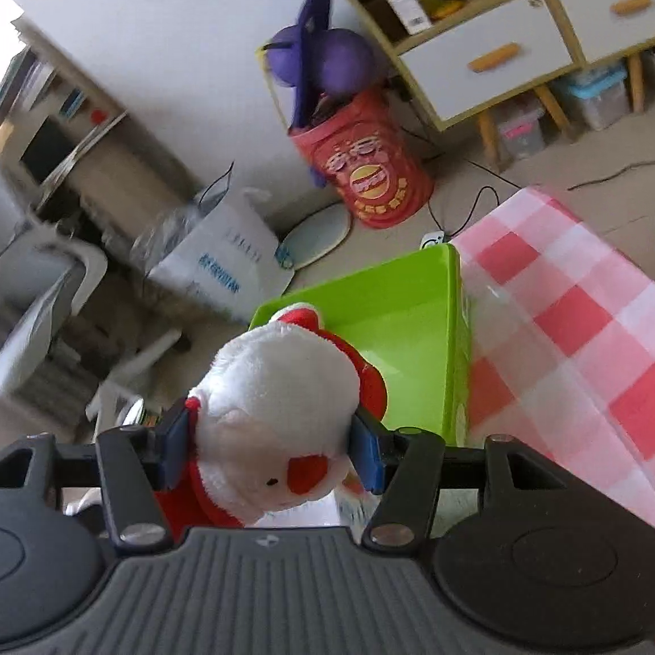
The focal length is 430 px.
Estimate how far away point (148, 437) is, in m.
0.105
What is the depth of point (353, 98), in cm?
89.9
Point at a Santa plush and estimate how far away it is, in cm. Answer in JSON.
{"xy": [277, 399], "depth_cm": 12.2}
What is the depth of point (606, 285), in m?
0.278
